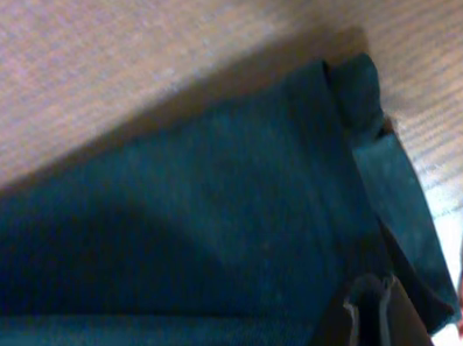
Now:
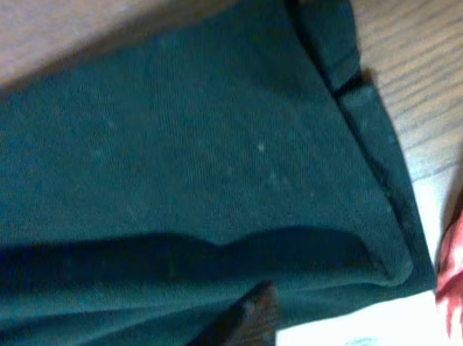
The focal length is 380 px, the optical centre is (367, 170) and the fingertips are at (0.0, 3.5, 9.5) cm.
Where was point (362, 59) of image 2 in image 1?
[384, 112]
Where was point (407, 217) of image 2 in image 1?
[429, 254]
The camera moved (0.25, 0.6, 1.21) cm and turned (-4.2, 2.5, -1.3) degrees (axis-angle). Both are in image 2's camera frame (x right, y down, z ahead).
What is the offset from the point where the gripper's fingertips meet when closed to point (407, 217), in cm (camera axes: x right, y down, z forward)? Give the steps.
In image 1: (429, 254)
Lens distortion: small
Without the rotation = (429, 254) rotated by (4.2, -2.5, 1.3) degrees = (410, 226)
Shift in y = 226 - 217 = 9 px, too small to triangulate
Depth by eye: about 18.7 cm
Right of the camera = (x - centre x) * depth / focal length = (407 - 367) * 18.7 / 380 = 2.0 cm
Down from the camera = (y - centre y) * depth / focal length = (217 - 170) * 18.7 / 380 = 2.3 cm
From the fingertips = (right, down, depth) - fingertips = (2.0, 2.3, 18.7) - (0.0, 3.5, 9.5) = (2.0, -1.2, 9.2) cm
Between the fingers? no
